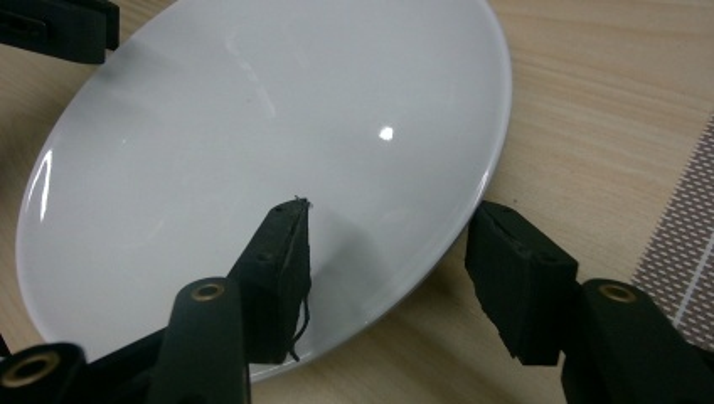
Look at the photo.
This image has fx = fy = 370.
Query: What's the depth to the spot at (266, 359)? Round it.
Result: It's about 7 centimeters away.
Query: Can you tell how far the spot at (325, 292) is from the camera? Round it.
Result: About 11 centimeters.
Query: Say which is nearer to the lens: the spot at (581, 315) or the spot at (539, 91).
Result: Going with the spot at (581, 315).
